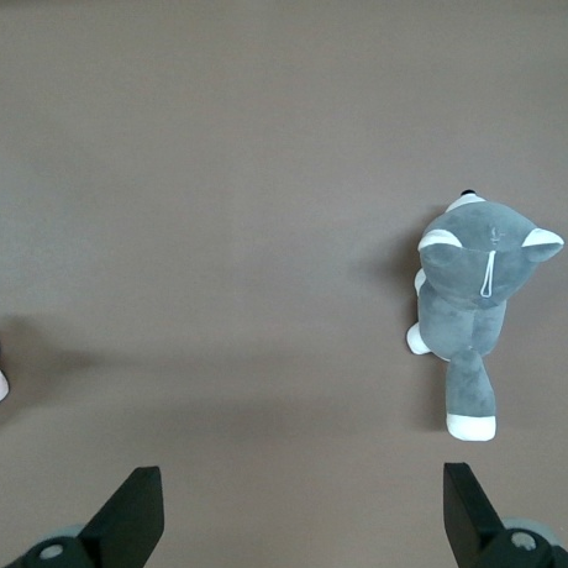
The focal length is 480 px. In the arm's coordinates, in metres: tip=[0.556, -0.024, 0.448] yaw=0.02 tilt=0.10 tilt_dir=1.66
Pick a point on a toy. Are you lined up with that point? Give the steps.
Toy: at (482, 250)
Where the gripper would land: (326, 338)
Error right in the picture ≈ 0.154 m
Error up in the picture ≈ 0.099 m
Picture right, in the arm's axes = (cos(yaw), sin(yaw)) = (cos(0.02), sin(0.02)) = (1.000, 0.020)
Picture up, in the arm's axes = (-sin(yaw), cos(yaw)) = (-0.020, 1.000)
Move = error right · picture right + error up · picture up = 0.154 · (1.000, 0.020) + 0.099 · (-0.020, 1.000) = (0.152, 0.102) m
Target = tip + move = (0.556, -0.024) + (0.152, 0.102) = (0.708, 0.078) m
Length of the move = √(0.152² + 0.102²) = 0.183 m
Lined up (within 0.02 m)? 0.183 ≥ 0.02, so no
